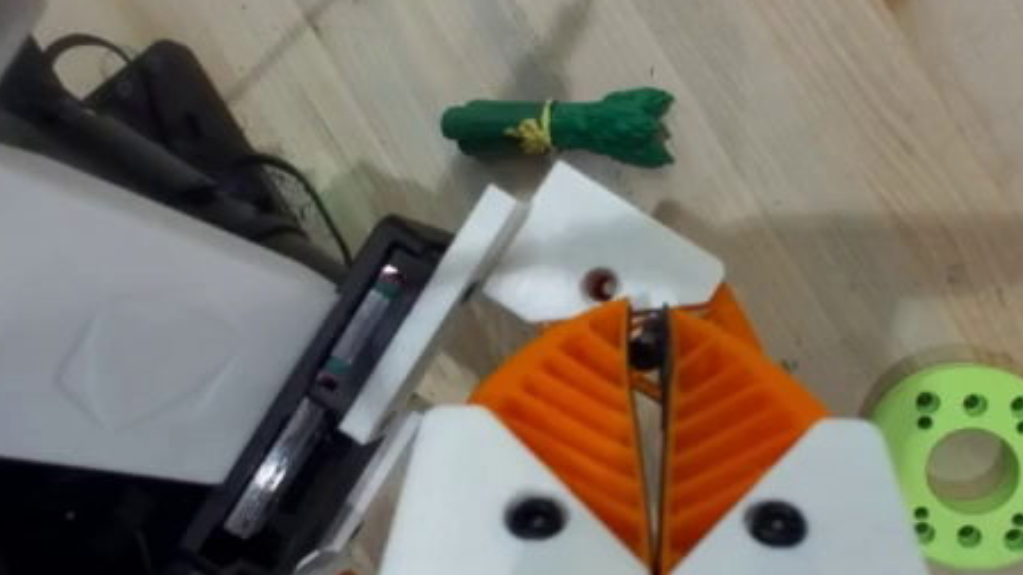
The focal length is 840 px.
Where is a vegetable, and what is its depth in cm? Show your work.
Position in the image: (560, 126)
Opposite edges: (441, 127), (665, 127)
Size in pixels = 665 − 441 = 224 px
Actual size ≈ 10.0 cm
Distance = focal length × actual size / size in pixels = 840 × 10.0 / 224 = 37.5 cm
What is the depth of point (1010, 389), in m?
0.344
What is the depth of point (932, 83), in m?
0.356
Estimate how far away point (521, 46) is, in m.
0.385
